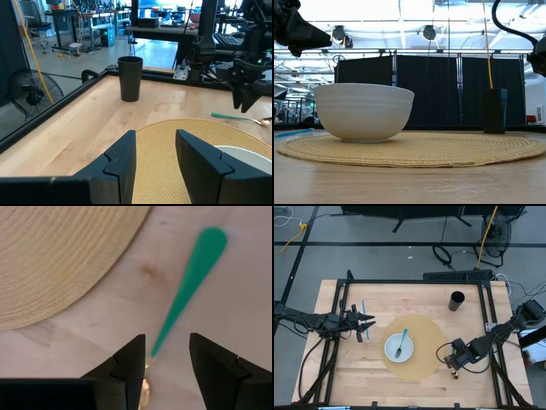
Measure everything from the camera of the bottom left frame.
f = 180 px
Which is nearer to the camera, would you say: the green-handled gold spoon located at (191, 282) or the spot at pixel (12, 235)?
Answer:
The green-handled gold spoon located at (191, 282)
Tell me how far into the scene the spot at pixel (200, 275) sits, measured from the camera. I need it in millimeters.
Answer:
115 millimeters
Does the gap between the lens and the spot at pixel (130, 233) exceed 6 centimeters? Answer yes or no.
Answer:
Yes
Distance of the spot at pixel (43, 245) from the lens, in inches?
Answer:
5.3 inches
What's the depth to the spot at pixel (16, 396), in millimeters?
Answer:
37 millimeters
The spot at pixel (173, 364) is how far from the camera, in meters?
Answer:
0.139 meters
